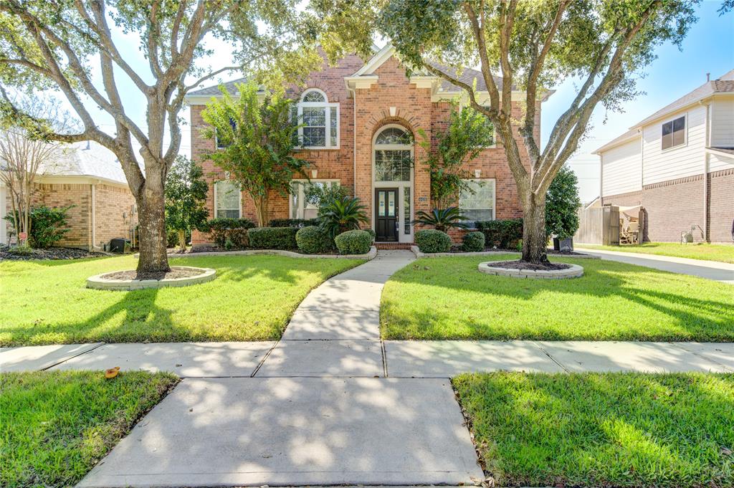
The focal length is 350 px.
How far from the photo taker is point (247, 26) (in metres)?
8.41

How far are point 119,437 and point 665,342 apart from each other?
489 cm

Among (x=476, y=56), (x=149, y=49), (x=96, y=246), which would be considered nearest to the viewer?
(x=149, y=49)

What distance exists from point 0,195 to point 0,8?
11.7 meters

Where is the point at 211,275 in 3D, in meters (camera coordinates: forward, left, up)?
(6.93, 3.05, -0.62)

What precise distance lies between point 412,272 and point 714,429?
5.70m

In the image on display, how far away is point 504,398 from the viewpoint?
96.8 inches

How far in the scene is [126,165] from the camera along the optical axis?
716cm

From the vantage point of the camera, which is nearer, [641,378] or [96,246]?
[641,378]

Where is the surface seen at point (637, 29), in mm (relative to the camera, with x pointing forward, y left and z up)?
(6387, -4881, 3866)

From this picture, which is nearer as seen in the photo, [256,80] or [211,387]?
[211,387]

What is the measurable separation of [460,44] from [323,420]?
935 centimetres

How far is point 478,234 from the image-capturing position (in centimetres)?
1160

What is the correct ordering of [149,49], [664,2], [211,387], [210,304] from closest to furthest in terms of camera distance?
[211,387]
[210,304]
[664,2]
[149,49]

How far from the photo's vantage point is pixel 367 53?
8.68 meters

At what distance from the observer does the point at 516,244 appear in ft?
43.2

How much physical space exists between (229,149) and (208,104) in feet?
8.25

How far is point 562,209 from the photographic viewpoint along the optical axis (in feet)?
37.9

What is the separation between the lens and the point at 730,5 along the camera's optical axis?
535cm

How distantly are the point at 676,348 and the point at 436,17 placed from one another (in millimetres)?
5977

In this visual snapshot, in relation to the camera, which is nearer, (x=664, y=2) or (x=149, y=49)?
(x=664, y=2)

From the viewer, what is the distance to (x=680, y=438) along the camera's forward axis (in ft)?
6.70

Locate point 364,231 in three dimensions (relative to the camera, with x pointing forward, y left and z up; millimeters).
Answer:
(10625, 75, 387)
